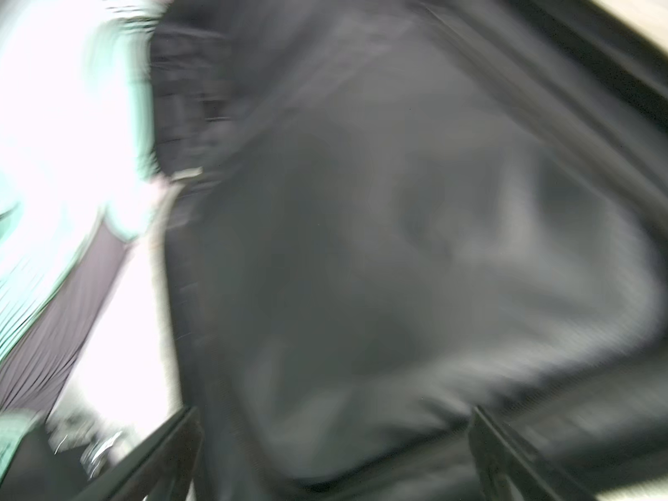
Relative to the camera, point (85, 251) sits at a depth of 452 millimeters.
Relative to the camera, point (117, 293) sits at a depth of 490 millimeters.
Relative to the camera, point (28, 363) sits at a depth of 443 millimeters.
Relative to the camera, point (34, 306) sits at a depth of 428 millimeters.
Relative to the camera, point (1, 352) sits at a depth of 417 millimeters.
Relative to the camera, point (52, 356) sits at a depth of 462 millimeters.
